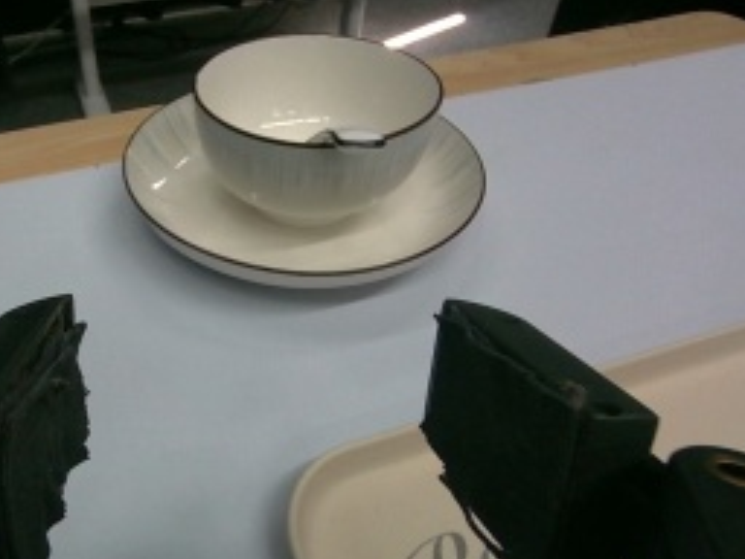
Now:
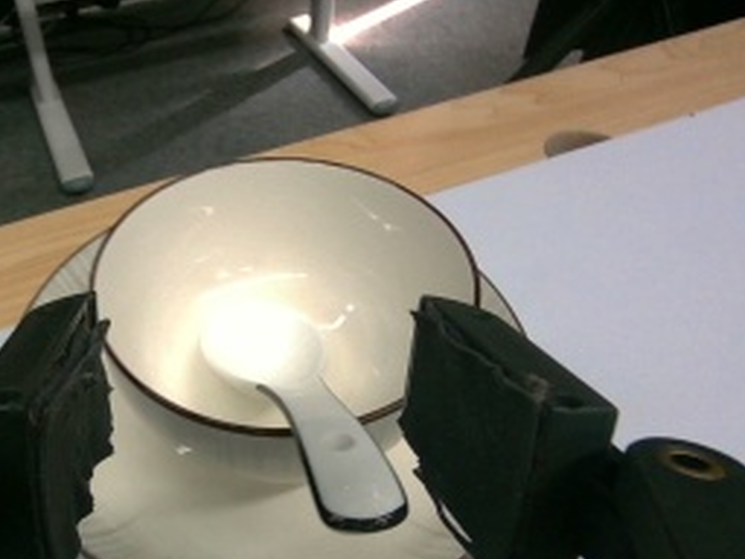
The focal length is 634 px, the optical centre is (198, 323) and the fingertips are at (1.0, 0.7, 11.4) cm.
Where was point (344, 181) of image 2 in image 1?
[364, 51]
